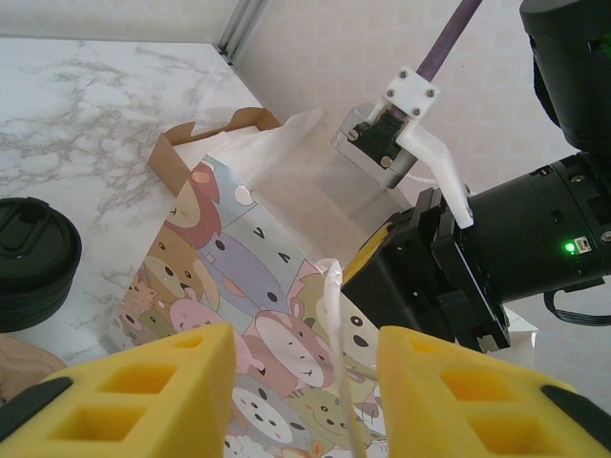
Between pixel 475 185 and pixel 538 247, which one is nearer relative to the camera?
pixel 538 247

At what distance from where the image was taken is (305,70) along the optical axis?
70.9cm

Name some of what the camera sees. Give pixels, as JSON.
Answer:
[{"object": "handle", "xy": [337, 315]}]

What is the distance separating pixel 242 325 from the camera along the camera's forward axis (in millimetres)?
208

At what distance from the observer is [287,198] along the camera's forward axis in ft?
0.962

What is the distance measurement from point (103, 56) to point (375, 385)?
57.7 centimetres

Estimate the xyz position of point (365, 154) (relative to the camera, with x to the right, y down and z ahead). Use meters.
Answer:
(0.030, -0.036, 0.181)

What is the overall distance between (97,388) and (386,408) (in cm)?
6.2

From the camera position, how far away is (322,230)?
0.965 feet

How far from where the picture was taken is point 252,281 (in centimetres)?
18.5

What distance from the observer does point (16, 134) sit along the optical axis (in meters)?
0.400

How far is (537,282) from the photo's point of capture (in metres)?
0.166

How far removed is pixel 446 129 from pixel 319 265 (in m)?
0.527

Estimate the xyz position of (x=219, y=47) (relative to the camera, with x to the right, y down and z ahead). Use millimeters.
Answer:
(-174, -369, 760)

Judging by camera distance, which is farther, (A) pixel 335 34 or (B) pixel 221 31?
(B) pixel 221 31

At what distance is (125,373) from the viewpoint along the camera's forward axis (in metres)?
0.070

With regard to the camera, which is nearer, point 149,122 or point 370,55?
point 149,122

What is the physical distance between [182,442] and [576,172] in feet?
0.588
